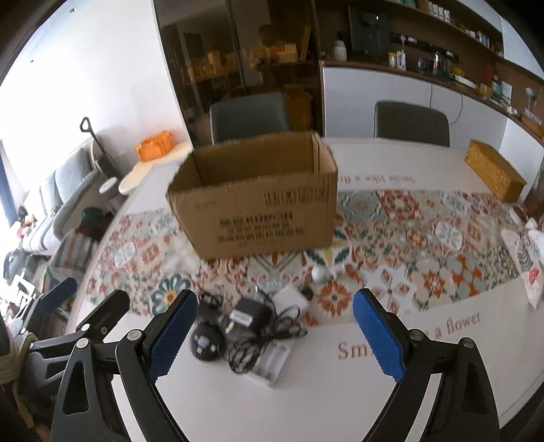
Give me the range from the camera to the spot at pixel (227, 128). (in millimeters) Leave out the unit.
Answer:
882
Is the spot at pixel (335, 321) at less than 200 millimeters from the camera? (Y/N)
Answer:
N
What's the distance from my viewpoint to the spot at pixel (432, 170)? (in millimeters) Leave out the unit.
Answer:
477
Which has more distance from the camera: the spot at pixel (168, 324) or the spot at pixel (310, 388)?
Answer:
spot at pixel (310, 388)
